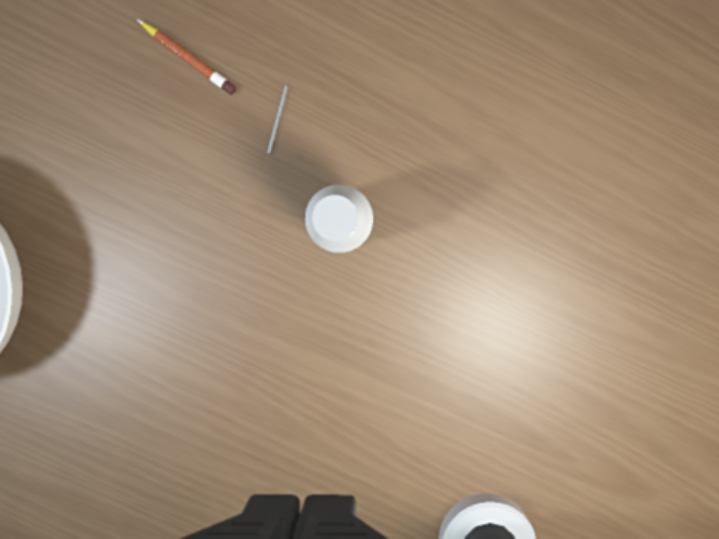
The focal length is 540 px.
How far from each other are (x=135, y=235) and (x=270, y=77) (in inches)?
7.45

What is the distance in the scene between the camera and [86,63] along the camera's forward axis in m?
0.49

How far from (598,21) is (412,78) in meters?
0.17

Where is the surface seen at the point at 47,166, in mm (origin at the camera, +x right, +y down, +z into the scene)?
(-281, -92, 500)

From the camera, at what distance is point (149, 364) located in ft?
1.69

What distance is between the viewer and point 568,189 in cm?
49.1

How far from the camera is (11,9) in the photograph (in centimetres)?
49.0

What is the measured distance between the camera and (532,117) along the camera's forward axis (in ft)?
1.59

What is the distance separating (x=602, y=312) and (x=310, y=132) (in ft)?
1.04

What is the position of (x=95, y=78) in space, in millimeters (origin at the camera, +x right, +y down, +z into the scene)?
(-235, -170, 493)

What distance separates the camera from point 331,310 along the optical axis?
1.657 ft

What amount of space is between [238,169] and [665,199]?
39.4 centimetres

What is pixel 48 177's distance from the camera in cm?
50.1

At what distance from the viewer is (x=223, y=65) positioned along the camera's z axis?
489 millimetres
